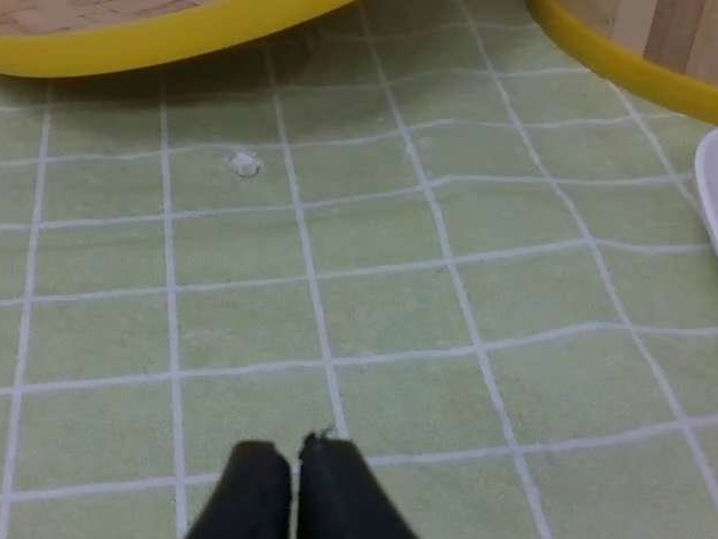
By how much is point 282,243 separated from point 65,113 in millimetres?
106

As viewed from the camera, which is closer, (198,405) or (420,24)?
(198,405)

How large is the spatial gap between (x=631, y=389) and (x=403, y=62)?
6.86 inches

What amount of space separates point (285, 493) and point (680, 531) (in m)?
0.185

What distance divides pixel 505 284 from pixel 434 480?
3.05 inches

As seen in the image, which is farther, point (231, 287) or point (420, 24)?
point (420, 24)

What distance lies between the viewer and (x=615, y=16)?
0.395m

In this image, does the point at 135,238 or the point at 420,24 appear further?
the point at 420,24

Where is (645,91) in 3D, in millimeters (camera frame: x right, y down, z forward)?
(107, -67, 399)

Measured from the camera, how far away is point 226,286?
0.310m

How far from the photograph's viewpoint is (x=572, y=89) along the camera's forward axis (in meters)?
0.402

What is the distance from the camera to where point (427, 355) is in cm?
29.5

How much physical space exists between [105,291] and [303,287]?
0.060 metres

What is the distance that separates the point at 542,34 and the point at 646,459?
0.705 feet

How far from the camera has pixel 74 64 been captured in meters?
0.332

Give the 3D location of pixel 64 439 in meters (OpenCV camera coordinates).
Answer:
(-0.077, 0.045, 0.265)

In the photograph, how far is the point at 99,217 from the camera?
1.083ft

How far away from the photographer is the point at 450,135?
375 mm

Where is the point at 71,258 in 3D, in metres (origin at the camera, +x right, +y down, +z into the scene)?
(-0.090, -0.003, 0.315)

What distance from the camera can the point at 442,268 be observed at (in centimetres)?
32.2

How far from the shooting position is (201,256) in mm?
319
